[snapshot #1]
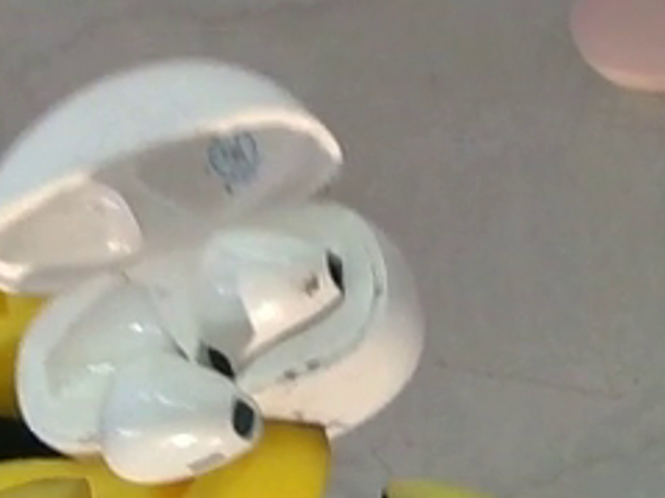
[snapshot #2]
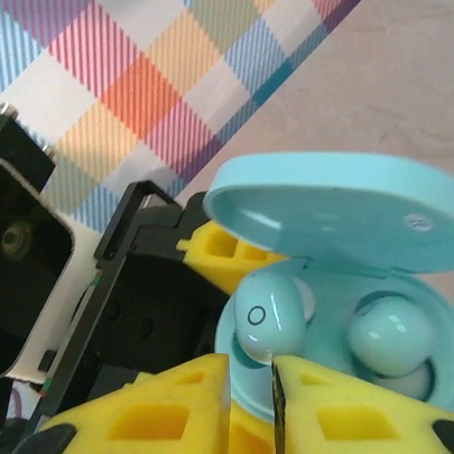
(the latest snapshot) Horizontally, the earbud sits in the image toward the right.
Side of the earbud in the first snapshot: left.
